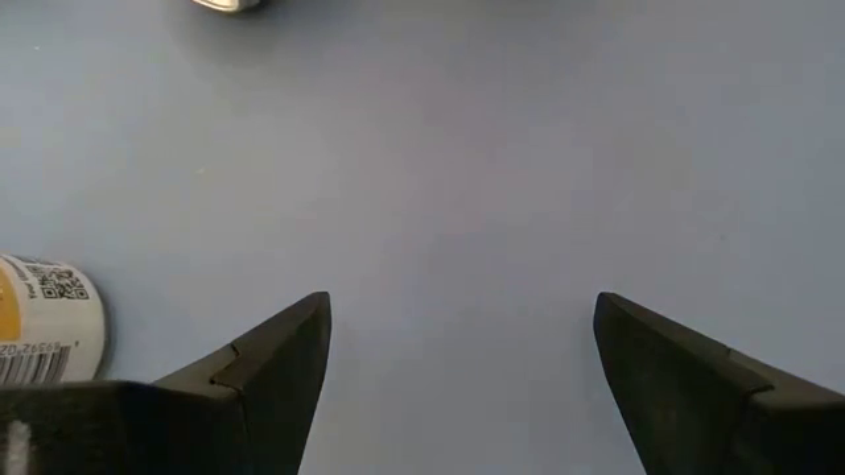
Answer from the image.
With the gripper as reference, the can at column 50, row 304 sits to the left.
